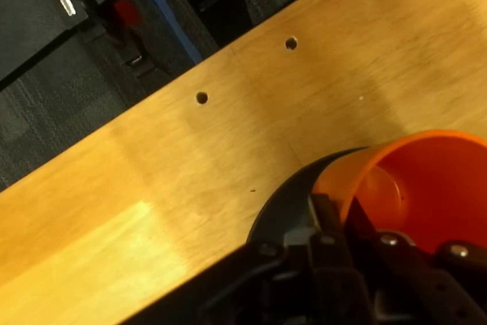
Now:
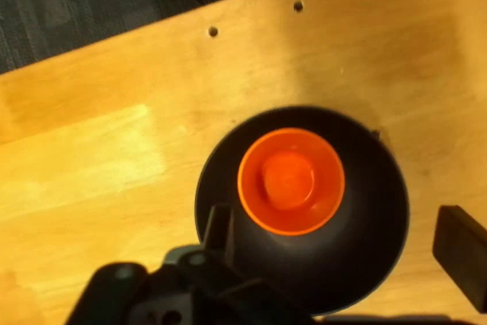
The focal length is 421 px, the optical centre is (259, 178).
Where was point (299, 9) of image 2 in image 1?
[292, 46]
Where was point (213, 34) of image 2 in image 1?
[202, 101]
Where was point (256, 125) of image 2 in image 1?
[290, 190]
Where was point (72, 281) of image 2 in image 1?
out of view
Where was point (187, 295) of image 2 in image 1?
on the gripper
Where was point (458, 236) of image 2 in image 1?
on the gripper
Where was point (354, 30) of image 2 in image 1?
[362, 50]
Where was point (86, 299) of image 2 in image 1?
on the gripper
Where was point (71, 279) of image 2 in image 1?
out of view
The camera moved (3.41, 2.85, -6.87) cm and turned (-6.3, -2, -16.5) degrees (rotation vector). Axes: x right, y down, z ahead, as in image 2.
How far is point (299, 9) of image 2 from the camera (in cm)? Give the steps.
Same point in image 1: (292, 46)
Lens distortion: small
Without the rotation = (292, 46) rotated by (6.3, 2, 16.5) degrees = (353, 11)
Disparity in x = 353 - 299 = 54 px
Pixels from centre = 353 - 259 = 94 px
Depth = (focal length * move right - pixels from centre * move ahead) / disparity = (421 * 3.41 - 94 * (-6.87)) / 54 = (1435.61 - (-645.78)) / 54 = 2081.39 / 54 = 38.5 cm
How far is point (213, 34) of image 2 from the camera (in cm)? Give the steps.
Same point in image 1: (202, 101)
Lens distortion: small
Without the rotation = (202, 101) rotated by (6.3, 2, 16.5) degrees = (247, 42)
Disparity in x = 247 - 213 = 34 px
Pixels from centre = 247 - 259 = -12 px
Depth = (focal length * move right - pixels from centre * move ahead) / disparity = (421 * 3.41 - (-12) * (-6.87)) / 34 = (1435.61 - 82.44) / 34 = 1353.17 / 34 = 39.8 cm
